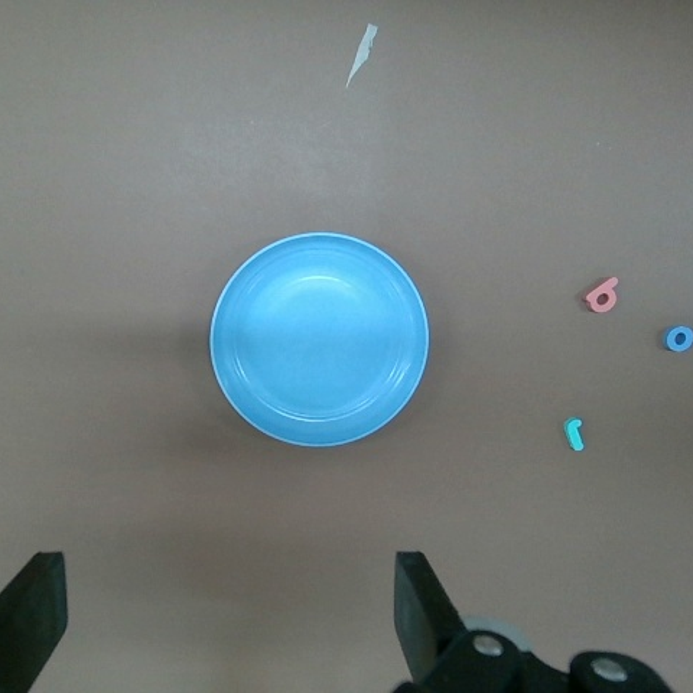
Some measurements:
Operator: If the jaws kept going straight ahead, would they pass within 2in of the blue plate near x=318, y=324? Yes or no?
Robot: No
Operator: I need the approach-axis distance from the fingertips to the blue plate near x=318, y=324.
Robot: About 0.363m along the axis.
